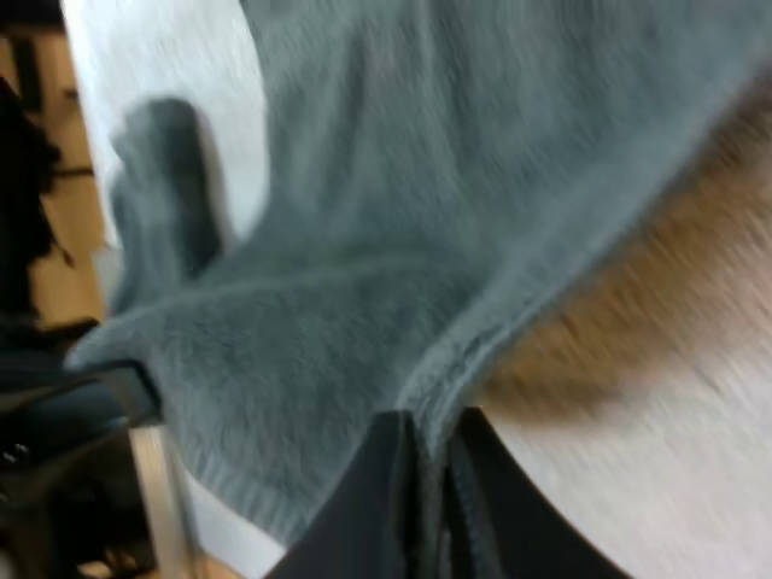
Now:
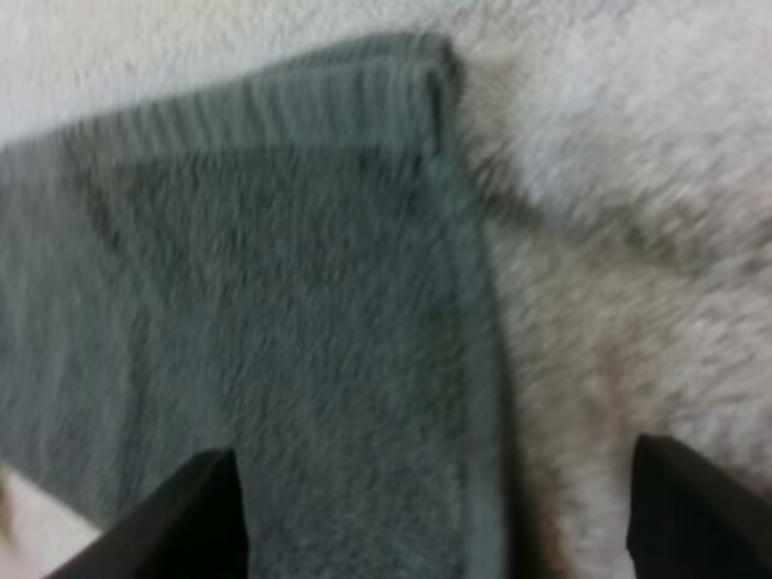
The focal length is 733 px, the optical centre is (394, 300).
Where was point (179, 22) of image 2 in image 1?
out of view
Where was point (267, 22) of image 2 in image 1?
out of view
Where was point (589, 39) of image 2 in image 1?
out of view
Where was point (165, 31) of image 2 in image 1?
out of view
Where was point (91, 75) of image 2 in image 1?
out of view
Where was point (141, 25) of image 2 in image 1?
out of view
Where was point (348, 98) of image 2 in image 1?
out of view
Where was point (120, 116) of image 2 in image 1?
out of view
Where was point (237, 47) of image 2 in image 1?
out of view
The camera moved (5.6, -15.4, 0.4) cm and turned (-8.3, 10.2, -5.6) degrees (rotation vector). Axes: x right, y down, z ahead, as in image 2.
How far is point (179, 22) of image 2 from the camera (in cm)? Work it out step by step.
Same point in image 1: out of view, so can't triangulate
Estimated depth ~ 20.6 cm
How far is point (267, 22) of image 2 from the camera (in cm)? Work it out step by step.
Same point in image 1: out of view, so can't triangulate
Estimated depth ~ 17.9 cm
